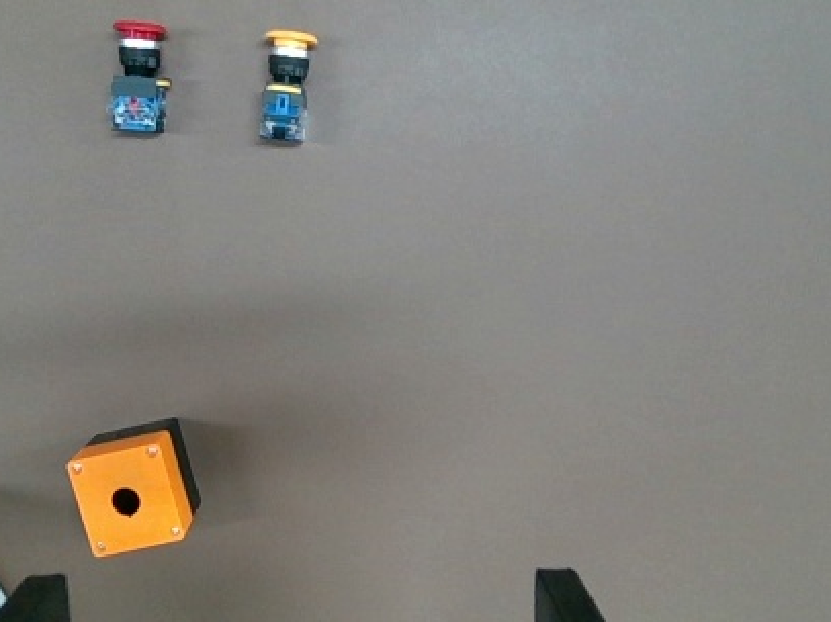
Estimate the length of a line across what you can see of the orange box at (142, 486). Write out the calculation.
Actual size ≈ 8.6 cm
Opposite edges: (78, 504), (191, 473)
Size in pixels = √((191 - 78)² + (504 - 473)²) = 117 px
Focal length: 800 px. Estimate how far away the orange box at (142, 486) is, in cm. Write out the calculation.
Distance from the camera = focal length × actual size / size in pixels = 800 × 8.6 / 117 = 58.8 cm
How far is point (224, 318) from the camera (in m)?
0.629
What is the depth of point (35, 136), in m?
0.605
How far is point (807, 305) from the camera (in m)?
0.622
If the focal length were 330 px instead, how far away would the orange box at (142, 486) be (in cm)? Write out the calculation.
Distance from the camera = focal length × actual size / size in pixels = 330 × 8.6 / 117 = 24.3 cm
